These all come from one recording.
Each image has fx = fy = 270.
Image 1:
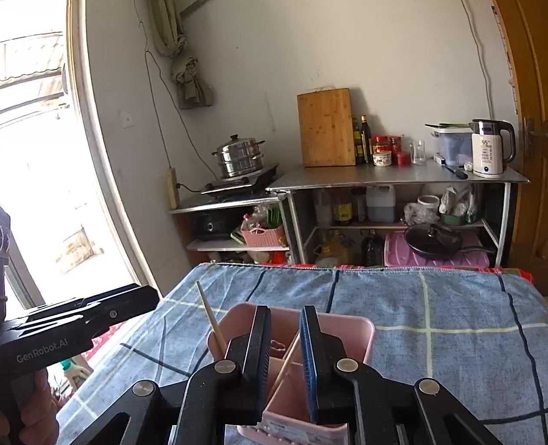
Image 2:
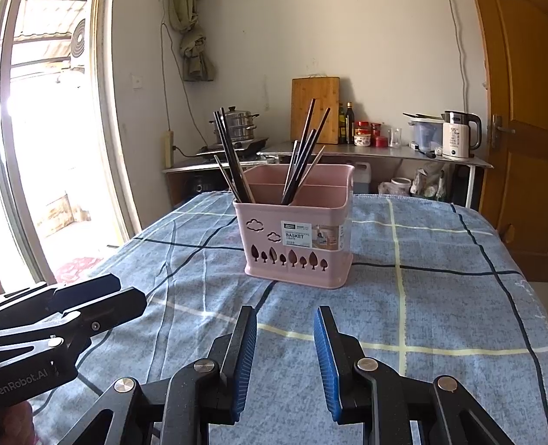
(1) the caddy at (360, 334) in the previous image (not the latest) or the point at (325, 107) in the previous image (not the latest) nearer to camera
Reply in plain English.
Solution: the caddy at (360, 334) in the previous image (not the latest)
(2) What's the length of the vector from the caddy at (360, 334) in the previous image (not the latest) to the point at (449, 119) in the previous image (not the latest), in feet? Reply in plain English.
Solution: Looks like 5 feet.
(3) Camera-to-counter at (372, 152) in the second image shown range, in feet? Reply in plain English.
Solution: Its depth is about 4 feet.
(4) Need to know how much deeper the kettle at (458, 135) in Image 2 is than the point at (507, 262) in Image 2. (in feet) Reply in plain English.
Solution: I'd say 2 feet.
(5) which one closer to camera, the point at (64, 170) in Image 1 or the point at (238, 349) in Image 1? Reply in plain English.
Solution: The point at (238, 349) in Image 1, by the look of it.
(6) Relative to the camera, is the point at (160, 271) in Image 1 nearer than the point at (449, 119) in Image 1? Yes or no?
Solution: no
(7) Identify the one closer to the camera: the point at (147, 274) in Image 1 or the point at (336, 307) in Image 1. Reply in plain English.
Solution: It's the point at (336, 307) in Image 1.
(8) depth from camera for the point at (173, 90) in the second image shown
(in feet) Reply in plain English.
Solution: About 5 feet.
